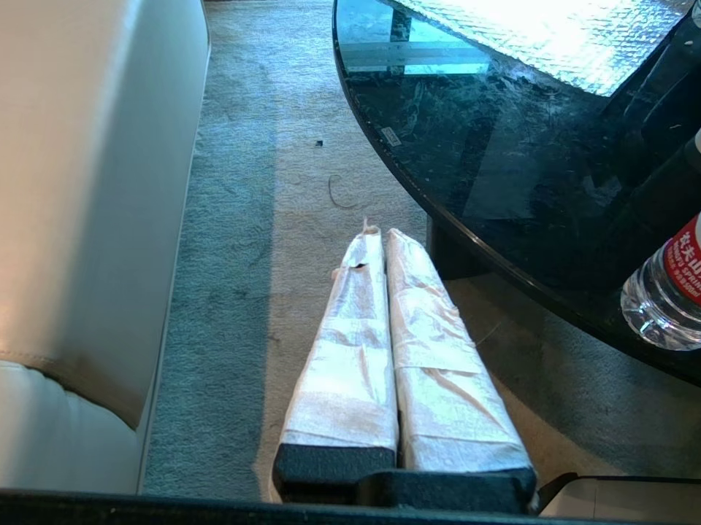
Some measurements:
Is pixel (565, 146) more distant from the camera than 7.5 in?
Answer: Yep.
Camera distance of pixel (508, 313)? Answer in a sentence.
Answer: Measured from the camera, pixel (508, 313) is 84.9 cm away.
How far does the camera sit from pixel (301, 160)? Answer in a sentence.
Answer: Along the camera's viewing axis, pixel (301, 160) is 103.9 cm out.
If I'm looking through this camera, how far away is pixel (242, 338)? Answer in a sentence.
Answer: From the viewpoint of this photo, pixel (242, 338) is 81.2 cm away.
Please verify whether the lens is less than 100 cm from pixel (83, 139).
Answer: Yep.
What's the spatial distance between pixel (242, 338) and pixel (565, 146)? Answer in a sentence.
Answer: Between pixel (242, 338) and pixel (565, 146), the distance is 58.2 cm.
